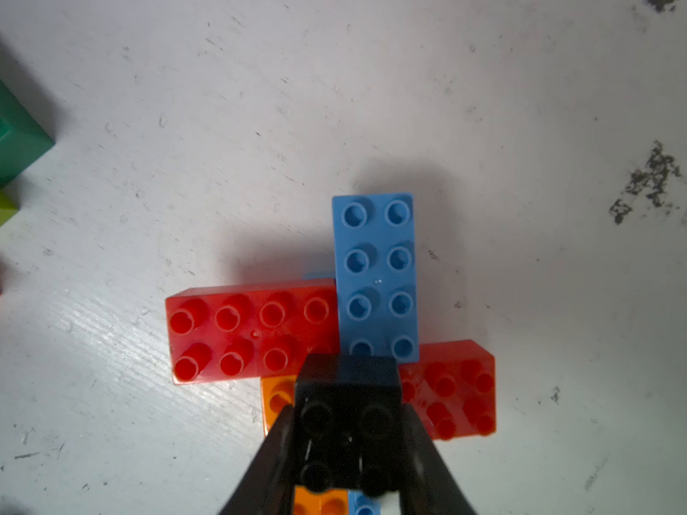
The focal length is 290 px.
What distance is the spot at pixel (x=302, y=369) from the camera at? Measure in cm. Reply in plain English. Approximately 9.5 cm.
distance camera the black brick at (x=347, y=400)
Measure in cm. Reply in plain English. About 8.5 cm.
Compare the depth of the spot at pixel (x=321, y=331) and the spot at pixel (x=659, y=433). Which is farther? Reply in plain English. The spot at pixel (x=659, y=433), it's more distant.
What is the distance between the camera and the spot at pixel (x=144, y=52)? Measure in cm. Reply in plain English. Roughly 13.4 cm.
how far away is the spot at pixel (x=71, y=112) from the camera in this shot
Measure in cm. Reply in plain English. Looks like 13.4 cm.
